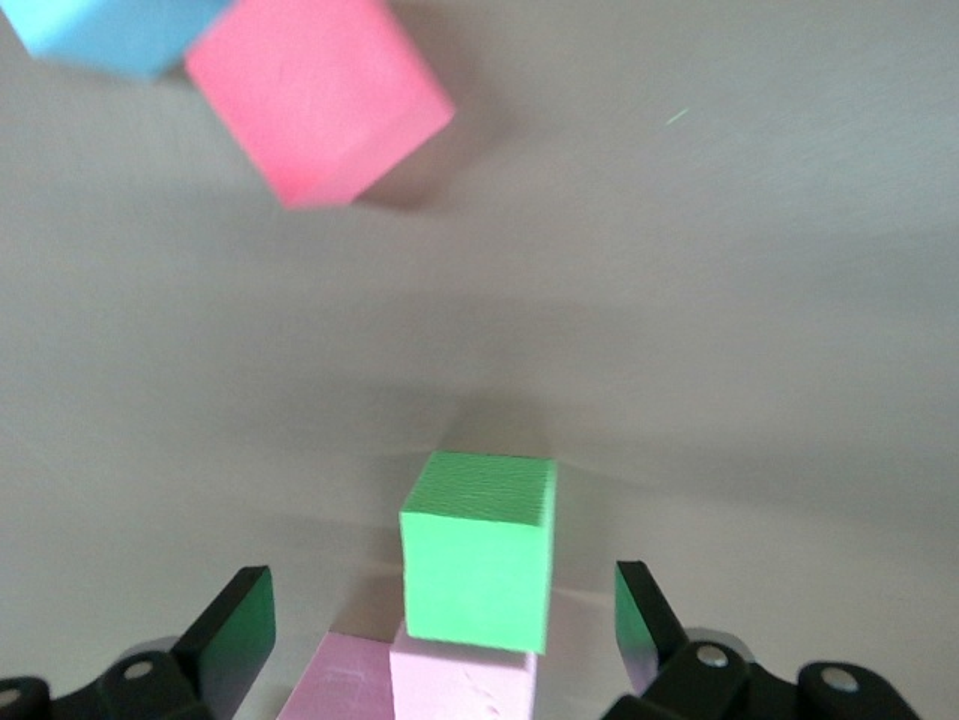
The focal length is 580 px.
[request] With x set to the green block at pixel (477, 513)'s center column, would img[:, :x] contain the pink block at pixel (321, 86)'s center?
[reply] yes
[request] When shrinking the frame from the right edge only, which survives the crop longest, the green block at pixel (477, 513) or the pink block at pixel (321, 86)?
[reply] the pink block
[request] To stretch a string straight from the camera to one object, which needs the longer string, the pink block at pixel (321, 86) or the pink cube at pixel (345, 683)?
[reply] the pink cube
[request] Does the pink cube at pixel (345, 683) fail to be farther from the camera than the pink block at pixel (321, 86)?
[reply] no
